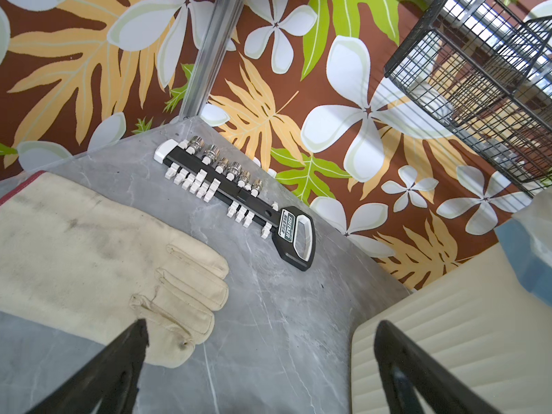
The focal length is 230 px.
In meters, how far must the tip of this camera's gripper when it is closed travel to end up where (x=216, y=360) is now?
0.195

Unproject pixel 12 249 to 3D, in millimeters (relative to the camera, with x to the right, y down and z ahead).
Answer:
(-239, 36, 193)

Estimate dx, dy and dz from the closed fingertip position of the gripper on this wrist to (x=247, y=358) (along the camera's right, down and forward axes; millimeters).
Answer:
(-26, 113, 173)

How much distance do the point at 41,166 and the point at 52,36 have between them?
166 millimetres

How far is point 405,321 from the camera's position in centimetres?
29.4

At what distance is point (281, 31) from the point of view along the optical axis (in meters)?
0.436

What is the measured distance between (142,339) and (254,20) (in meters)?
0.519

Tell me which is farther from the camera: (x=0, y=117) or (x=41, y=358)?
(x=0, y=117)

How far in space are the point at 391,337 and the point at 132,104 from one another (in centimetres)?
46.5

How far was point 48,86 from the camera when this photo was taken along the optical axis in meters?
0.247

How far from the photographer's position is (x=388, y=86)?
42.9cm

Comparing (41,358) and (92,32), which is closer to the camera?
(41,358)

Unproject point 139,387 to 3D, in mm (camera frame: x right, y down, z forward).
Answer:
(-122, 150, 199)

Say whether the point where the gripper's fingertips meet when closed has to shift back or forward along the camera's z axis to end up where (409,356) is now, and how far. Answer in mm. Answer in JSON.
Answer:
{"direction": "back", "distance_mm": 17}

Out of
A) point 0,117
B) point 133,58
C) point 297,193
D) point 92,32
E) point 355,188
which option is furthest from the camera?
point 297,193

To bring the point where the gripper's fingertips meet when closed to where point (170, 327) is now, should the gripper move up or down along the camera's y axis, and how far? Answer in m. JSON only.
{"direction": "down", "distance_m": 0.062}

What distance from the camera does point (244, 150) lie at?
22.66 inches

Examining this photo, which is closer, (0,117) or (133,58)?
(0,117)

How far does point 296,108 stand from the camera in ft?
1.617

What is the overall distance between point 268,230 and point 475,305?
0.270 meters

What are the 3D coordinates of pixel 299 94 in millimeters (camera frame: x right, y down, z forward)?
(46, -216, 479)

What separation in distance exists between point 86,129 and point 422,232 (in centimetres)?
66.3

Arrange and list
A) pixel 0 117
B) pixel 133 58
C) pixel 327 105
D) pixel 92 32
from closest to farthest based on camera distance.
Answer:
1. pixel 0 117
2. pixel 92 32
3. pixel 133 58
4. pixel 327 105

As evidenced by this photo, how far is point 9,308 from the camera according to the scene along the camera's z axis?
0.177 meters

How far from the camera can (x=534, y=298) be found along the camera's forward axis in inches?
7.83

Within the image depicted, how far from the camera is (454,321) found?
0.798 feet

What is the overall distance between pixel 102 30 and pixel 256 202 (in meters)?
0.304
